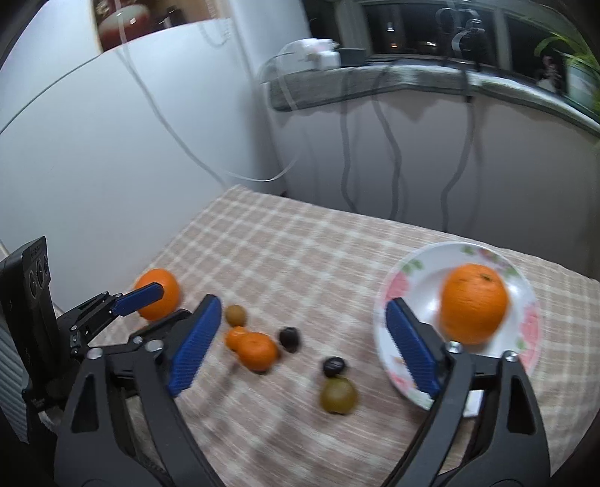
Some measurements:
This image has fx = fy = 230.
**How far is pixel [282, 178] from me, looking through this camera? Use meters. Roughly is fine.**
Estimated at 0.65 m.

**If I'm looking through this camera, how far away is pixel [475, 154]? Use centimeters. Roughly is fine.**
I'd say 31 cm.

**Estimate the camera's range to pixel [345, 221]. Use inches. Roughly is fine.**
I'd say 13 in.

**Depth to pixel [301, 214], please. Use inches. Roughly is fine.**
Somewhere near 14 in.

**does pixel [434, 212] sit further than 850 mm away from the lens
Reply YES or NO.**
NO

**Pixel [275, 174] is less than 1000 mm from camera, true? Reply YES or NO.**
YES

